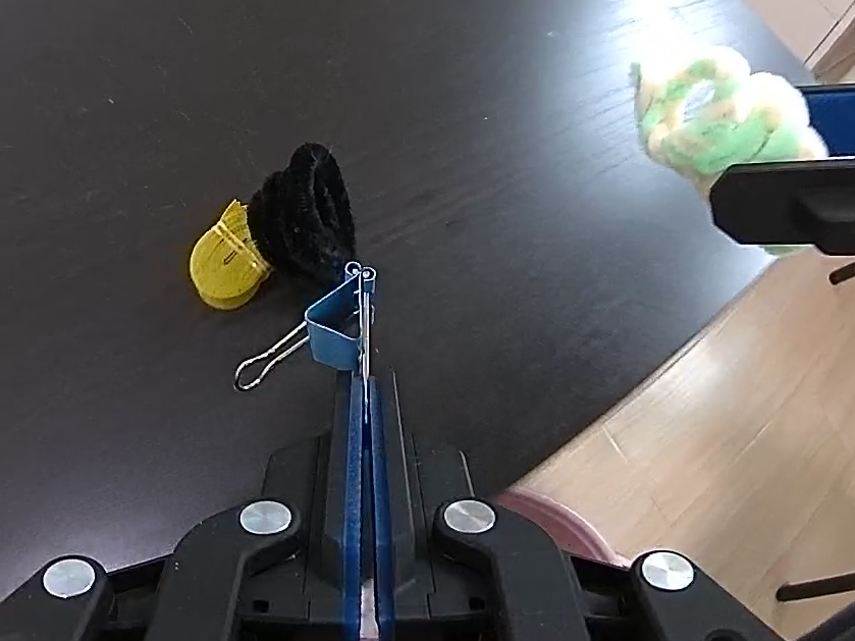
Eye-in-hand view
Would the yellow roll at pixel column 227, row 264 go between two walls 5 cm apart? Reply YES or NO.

YES

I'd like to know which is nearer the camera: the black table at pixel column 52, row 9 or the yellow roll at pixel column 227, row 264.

the yellow roll

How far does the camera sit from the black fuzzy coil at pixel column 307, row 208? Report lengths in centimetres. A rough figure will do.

16 cm

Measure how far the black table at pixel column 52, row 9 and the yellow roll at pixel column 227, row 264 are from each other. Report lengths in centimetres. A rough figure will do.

15 cm

